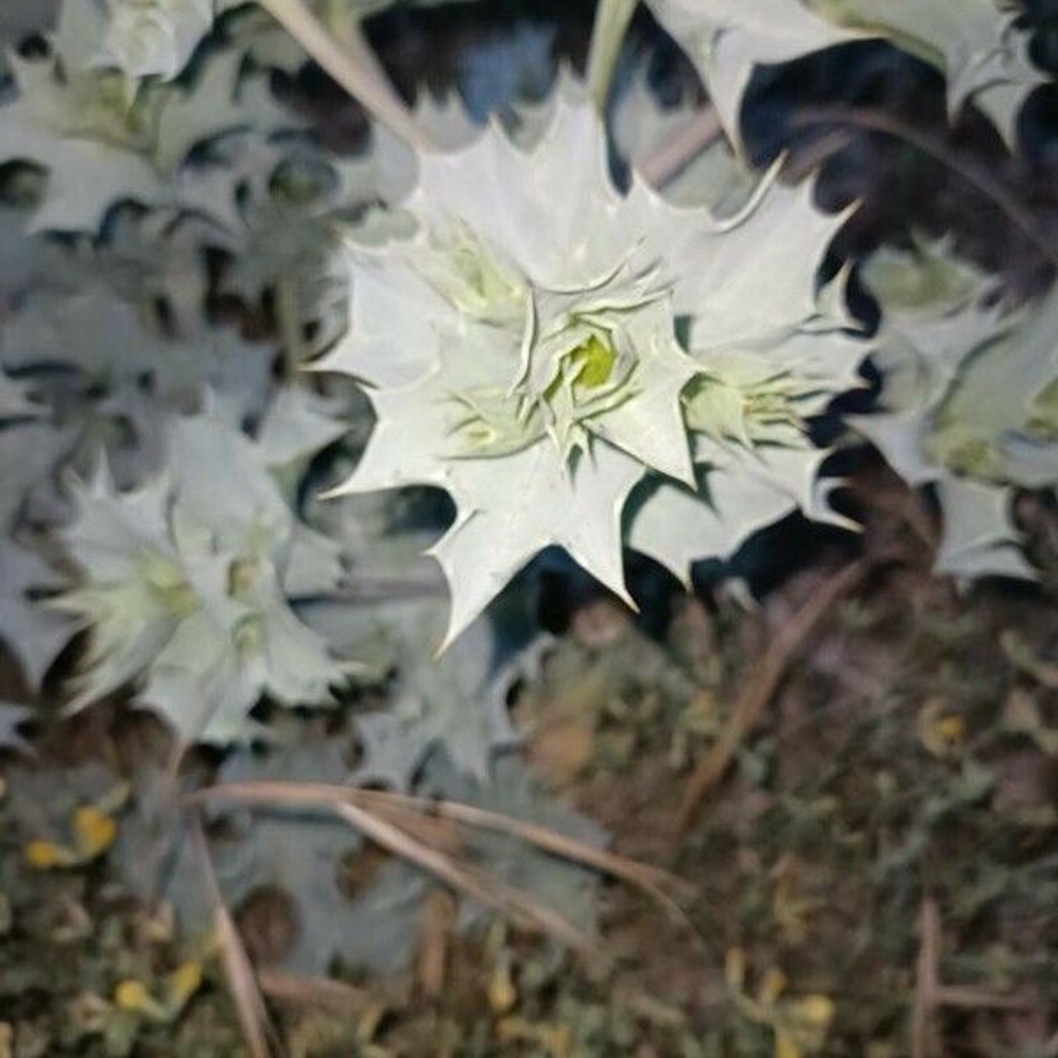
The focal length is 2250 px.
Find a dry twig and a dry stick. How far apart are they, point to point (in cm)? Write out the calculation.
Dry twig: pixel (764, 690), depth ≈ 61.9 cm
Dry stick: pixel (468, 819), depth ≈ 62.3 cm
Gap across the image ≈ 8.9 cm
Depth gap = 62.3 - 61.9 = 0.4 cm
Total distance = sqrt(gap across the image^2 + depth gap^2) = sqrt(8.9^2 + 0.4^2) = 8.9 cm
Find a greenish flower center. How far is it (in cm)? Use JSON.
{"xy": [168, 584], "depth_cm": 61.6}
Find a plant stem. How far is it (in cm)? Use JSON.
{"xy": [290, 328], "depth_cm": 61.7}
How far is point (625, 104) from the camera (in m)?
0.59
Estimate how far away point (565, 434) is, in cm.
54.5
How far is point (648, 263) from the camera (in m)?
0.55
